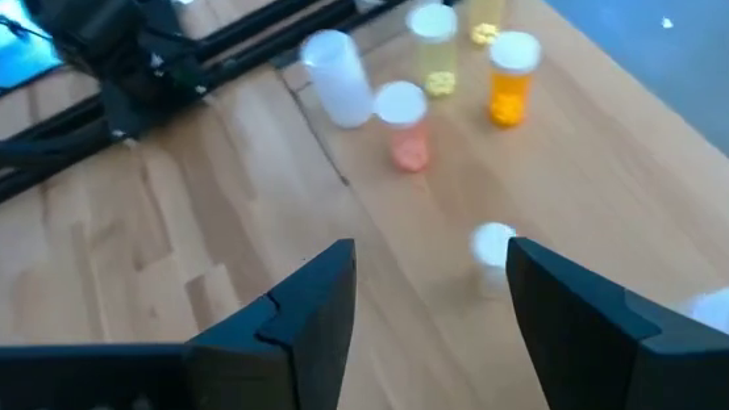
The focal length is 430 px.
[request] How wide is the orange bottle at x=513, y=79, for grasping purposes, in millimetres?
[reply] Looks like 22mm.
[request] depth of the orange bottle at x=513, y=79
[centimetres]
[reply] About 23.2cm.
